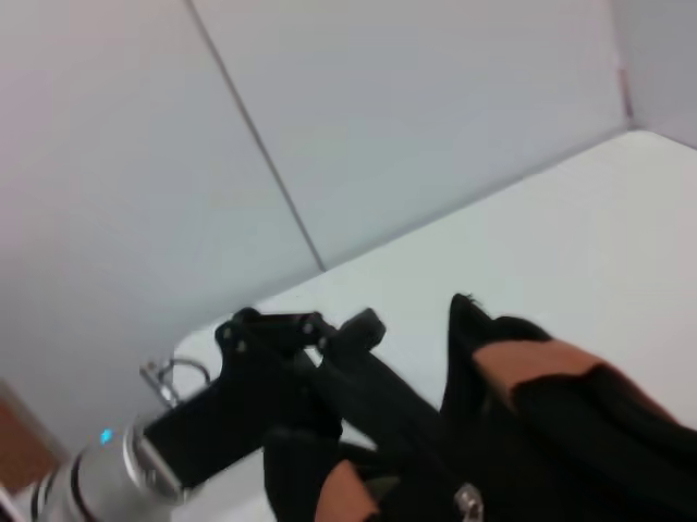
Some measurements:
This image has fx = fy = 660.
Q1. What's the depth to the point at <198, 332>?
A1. 74 cm

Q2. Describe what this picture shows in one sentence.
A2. A robot arm with a black gripper is at a black and orange fabric item on a white table, with pale grey panels behind it.

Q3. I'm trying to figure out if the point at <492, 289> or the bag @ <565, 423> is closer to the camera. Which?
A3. the bag @ <565, 423>

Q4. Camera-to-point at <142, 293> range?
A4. 75 cm

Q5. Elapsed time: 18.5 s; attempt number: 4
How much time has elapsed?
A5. The elapsed time is 18.5 s.

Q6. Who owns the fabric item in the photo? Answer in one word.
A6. Unknown

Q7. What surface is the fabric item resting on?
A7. It is resting on a white tabletop.

